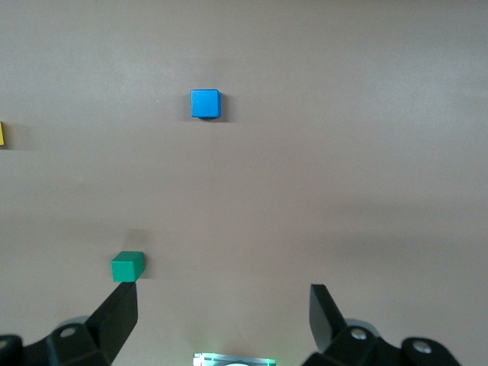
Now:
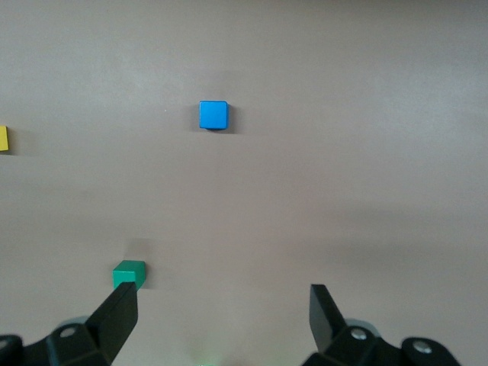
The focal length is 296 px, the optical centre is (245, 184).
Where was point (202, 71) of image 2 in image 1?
[193, 60]
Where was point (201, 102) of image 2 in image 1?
[193, 91]
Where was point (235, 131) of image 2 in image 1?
[228, 120]
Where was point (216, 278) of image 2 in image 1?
[214, 267]
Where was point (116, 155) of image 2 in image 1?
[110, 147]
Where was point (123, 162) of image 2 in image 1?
[117, 154]
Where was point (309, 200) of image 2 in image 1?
[304, 186]
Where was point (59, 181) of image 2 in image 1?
[56, 175]
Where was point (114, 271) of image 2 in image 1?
[113, 261]
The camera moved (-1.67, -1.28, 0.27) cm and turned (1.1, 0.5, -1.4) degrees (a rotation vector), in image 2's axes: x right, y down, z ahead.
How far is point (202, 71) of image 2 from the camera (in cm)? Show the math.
In image 1: (193, 60)
Lens distortion: small
With the camera's turn undone = (193, 60) rotated by (-1.1, -0.5, 1.4) degrees = (194, 65)
Parallax in x = 194 - 202 = -8 px, too small to triangulate
Estimated depth ≈ 57.1 cm
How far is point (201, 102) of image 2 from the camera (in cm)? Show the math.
In image 1: (193, 91)
Lens distortion: small
With the camera's turn undone = (193, 91) rotated by (-1.1, -0.5, 1.4) degrees = (193, 96)
Parallax in x = 193 - 201 = -8 px, too small to triangulate
Estimated depth ≈ 53.2 cm
